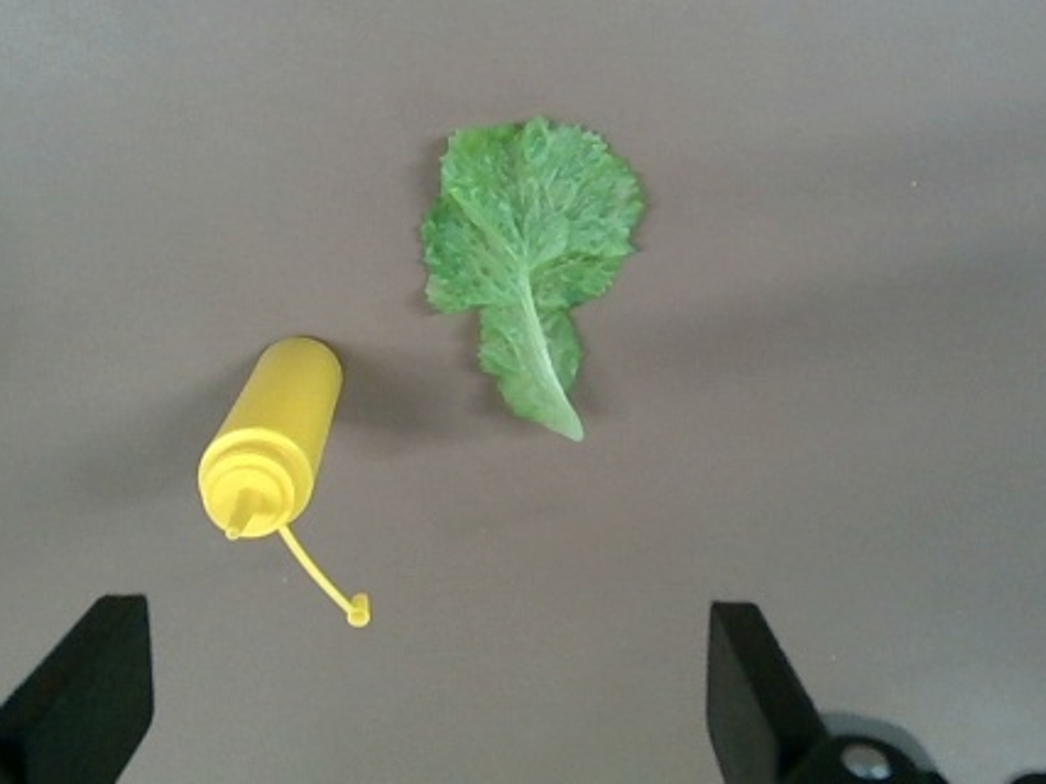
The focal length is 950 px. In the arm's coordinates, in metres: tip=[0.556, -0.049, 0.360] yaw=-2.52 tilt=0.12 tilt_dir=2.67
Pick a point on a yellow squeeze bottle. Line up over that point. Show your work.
Yellow squeeze bottle: pixel (263, 456)
Spot straight below the gripper: (438, 244)
Gap right in the picture ≈ -0.073 m
Gap up in the picture ≈ -0.061 m
Picture right, in the arm's axes = (cos(yaw), sin(yaw)) = (cos(-2.52), sin(-2.52)) = (-0.813, -0.582)
Picture up, in the arm's axes = (-sin(yaw), cos(yaw)) = (0.582, -0.813)
Move = gap right · picture right + gap up · picture up = -0.073 · (-0.813, -0.582) + (-0.061) · (0.582, -0.813) = (0.024, 0.092) m
Target = tip + move = (0.556, -0.049) + (0.024, 0.092) = (0.580, 0.043) m
Length of the move = √(0.024² + 0.092²) = 0.095 m
Lined up before the move (within 0.02 m)? 0.095 ≥ 0.02, so no
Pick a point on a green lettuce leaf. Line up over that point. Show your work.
Green lettuce leaf: pixel (530, 224)
Spot straight below the gripper: (438, 244)
Gap right in the picture ≈ 0.048 m
Gap up in the picture ≈ 0.012 m
Picture right, in the arm's axes = (cos(yaw), sin(yaw)) = (cos(-2.52), sin(-2.52)) = (-0.813, -0.582)
Picture up, in the arm's axes = (-sin(yaw), cos(yaw)) = (0.582, -0.813)
Move = gap right · picture right + gap up · picture up = 0.048 · (-0.813, -0.582) + 0.012 · (0.582, -0.813) = (-0.032, -0.038) m
Target = tip + move = (0.556, -0.049) + (-0.032, -0.038) = (0.524, -0.087) m
Length of the move = √((-0.032)² + (-0.038)²) = 0.050 m
Lined up before the move (within 0.02 m)? 0.050 ≥ 0.02, so no
